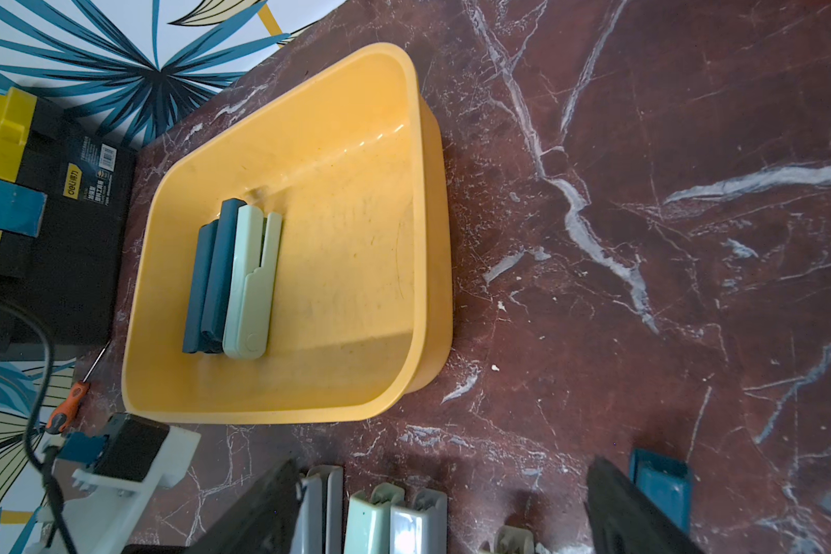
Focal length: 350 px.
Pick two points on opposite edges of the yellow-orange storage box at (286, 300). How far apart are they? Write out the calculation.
Real span ≈ 25.4 cm
Edge pixels: (283, 95), (288, 423)
Apparent span = √((288 - 283)² + (423 - 95)²) = 328 px
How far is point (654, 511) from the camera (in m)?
0.073
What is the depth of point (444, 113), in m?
0.309
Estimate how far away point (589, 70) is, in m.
0.252
